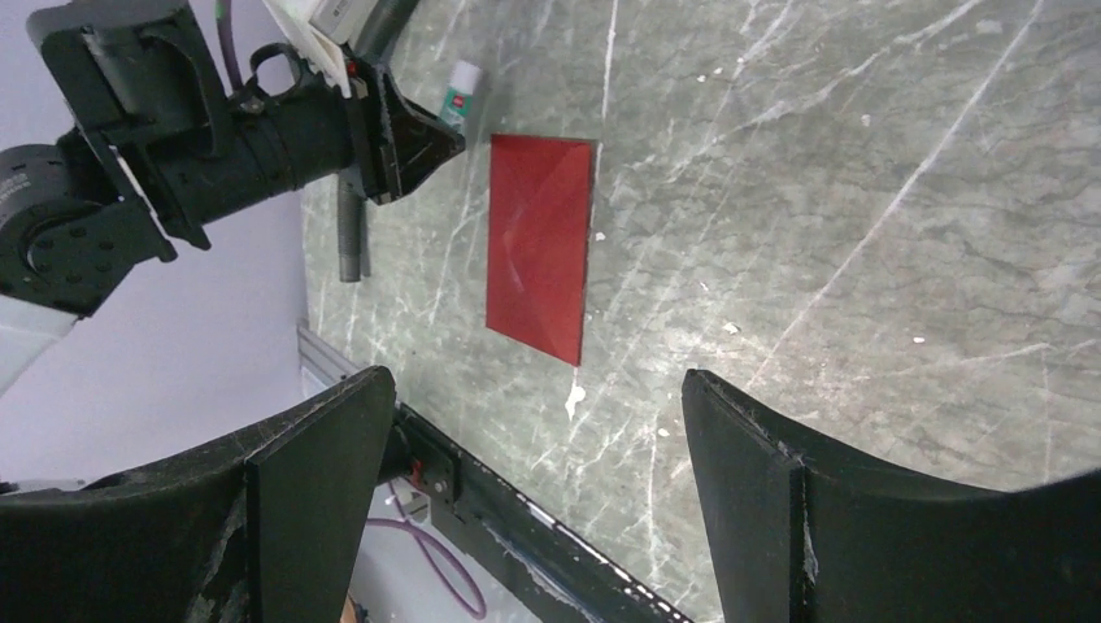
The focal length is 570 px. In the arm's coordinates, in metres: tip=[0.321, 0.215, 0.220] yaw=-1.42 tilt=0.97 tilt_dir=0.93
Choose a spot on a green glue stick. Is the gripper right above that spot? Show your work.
Green glue stick: pixel (464, 74)
Where the gripper would land: (837, 278)
Error right in the image ~ -0.291 m
Error up in the image ~ 0.128 m
Image right, in the arm's axes = (cos(yaw), sin(yaw)) = (cos(-1.42), sin(-1.42)) = (0.150, -0.989)
Image up, in the arm's axes = (-sin(yaw), cos(yaw)) = (0.989, 0.150)
Move = error right * image right + error up * image up = -0.291 * (0.150, -0.989) + 0.128 * (0.989, 0.150) = (0.083, 0.307) m
Goal = tip + move = (0.321, 0.215) + (0.083, 0.307) = (0.404, 0.522) m
Length of the move = sqrt(0.083**2 + 0.307**2) = 0.318 m
Lined up (within 0.02 m)? 0.318 >= 0.02, so no
